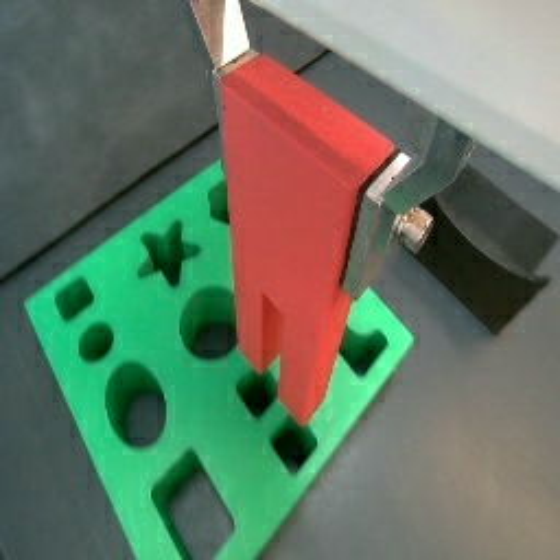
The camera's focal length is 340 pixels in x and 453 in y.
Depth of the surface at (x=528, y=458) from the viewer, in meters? It's about 0.297 meters away.
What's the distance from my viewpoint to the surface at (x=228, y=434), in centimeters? Close to 24.7 centimeters.
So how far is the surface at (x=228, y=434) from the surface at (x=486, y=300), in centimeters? The distance is about 26.9 centimeters.
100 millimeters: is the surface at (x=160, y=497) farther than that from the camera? Yes.
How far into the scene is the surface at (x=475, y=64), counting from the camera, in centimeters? That's 6.1 centimeters.
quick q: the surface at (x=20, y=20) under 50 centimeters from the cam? Yes.
